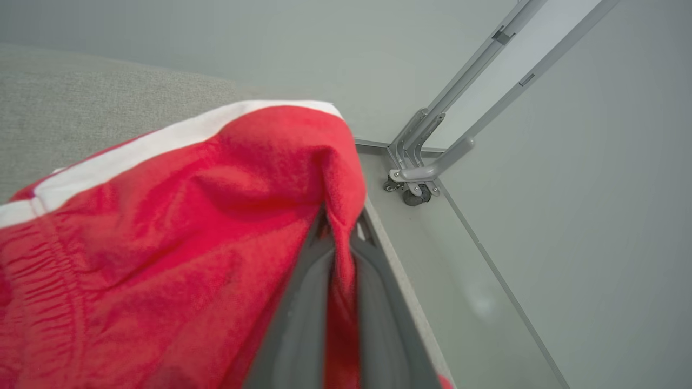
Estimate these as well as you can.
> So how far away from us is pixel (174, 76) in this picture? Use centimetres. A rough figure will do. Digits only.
23
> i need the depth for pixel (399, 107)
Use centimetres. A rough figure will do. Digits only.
75
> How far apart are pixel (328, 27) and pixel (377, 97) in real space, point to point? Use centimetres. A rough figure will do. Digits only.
23
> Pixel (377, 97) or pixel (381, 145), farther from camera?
pixel (381, 145)
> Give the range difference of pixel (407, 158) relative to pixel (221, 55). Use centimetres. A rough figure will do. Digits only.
37
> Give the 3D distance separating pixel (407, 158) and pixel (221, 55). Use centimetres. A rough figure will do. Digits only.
59
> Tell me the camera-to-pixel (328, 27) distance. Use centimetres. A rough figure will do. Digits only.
51
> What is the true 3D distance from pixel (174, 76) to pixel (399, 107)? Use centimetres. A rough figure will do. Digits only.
62
